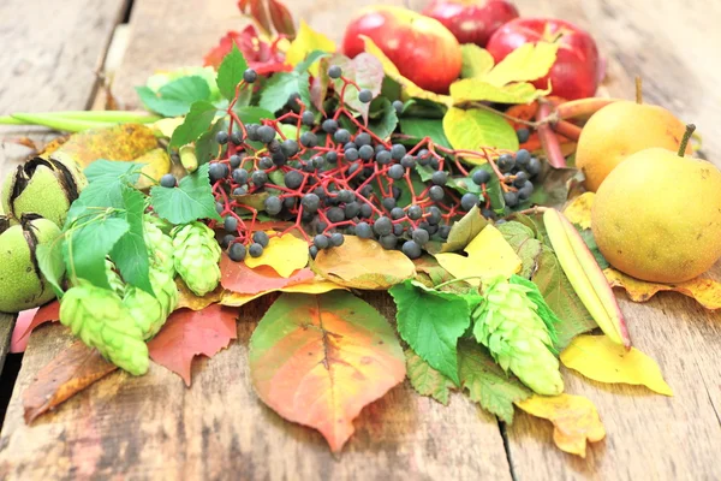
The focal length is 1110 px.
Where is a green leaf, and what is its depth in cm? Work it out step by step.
Pixel: (133, 243)
Opposite edges: (130, 188), (136, 286)
Size in the image = √((136 − 130)² + (286 − 188)²) = 98 px
True size ≈ 4.1 cm
Distance from the camera = focal length × true size / size in the image = 1110 × 4.1 / 98 = 46.4 cm
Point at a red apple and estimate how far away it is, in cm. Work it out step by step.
Pixel: (409, 45)
Opposite edges: (353, 18), (459, 70)
Size in the image = √((459 − 353)² + (70 − 18)²) = 118 px
True size ≈ 6.8 cm
Distance from the camera = focal length × true size / size in the image = 1110 × 6.8 / 118 = 64.0 cm
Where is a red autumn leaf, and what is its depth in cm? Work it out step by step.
Pixel: (323, 361)
Opposite edges: (250, 349), (404, 373)
Size in the image = √((404 − 250)² + (373 − 349)²) = 156 px
True size ≈ 6.6 cm
Distance from the camera = focal length × true size / size in the image = 1110 × 6.6 / 156 = 47.0 cm
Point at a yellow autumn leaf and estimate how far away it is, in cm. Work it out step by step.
Pixel: (613, 363)
Opposite edges: (566, 348), (672, 391)
Size in the image = √((672 − 566)² + (391 − 348)²) = 114 px
True size ≈ 5.0 cm
Distance from the camera = focal length × true size / size in the image = 1110 × 5.0 / 114 = 48.7 cm
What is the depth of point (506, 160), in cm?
56.7
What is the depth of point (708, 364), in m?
0.490
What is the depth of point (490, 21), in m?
0.704
